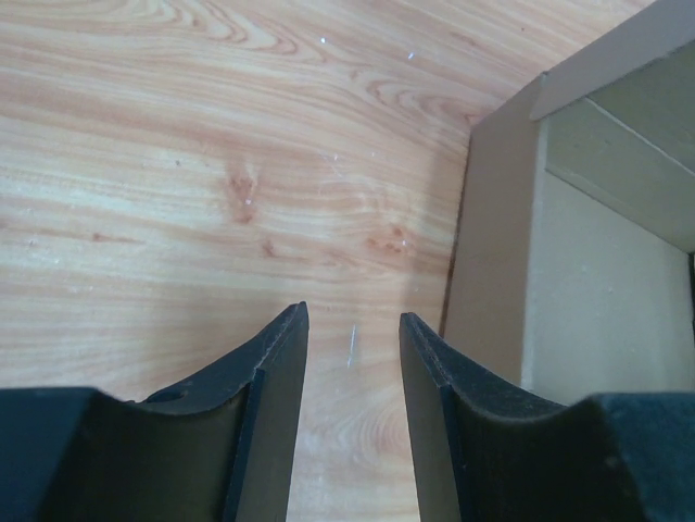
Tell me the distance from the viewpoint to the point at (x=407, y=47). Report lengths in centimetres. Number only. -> 28.9
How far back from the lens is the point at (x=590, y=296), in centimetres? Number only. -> 29.9
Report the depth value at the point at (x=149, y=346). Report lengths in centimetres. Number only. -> 18.4
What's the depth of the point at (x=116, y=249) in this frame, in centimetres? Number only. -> 18.7
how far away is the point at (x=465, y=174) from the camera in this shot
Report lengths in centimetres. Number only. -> 28.3
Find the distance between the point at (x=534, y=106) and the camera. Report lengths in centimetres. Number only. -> 23.6
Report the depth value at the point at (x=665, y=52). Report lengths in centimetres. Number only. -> 17.7
